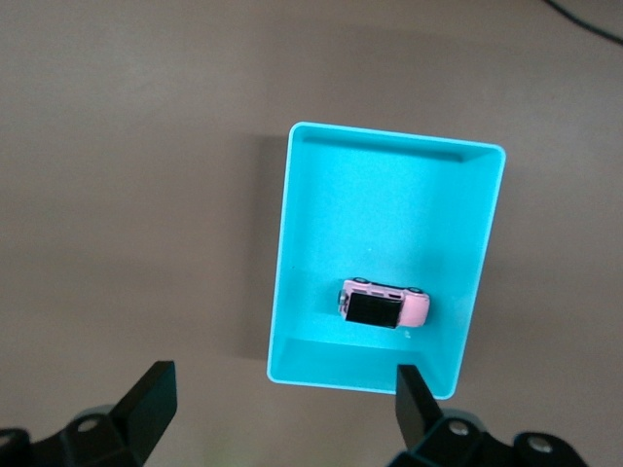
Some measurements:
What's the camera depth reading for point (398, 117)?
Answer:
Point (398, 117) sits about 50.6 cm away.
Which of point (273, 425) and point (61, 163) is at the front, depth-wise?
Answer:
Point (61, 163) is nearer the lens.
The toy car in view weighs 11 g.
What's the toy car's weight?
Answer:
11 g
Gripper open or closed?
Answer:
The gripper is open.
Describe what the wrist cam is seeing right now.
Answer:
A light blue tray sits on a plain brownish-grey surface with a small pink and black toy car inside it. Two black gripper fingers come in from the bottom edge, and a bit of dark cable shows at the top right.
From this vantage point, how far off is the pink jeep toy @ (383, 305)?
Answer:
50.0 cm from the camera.
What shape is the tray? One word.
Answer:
Rectangular
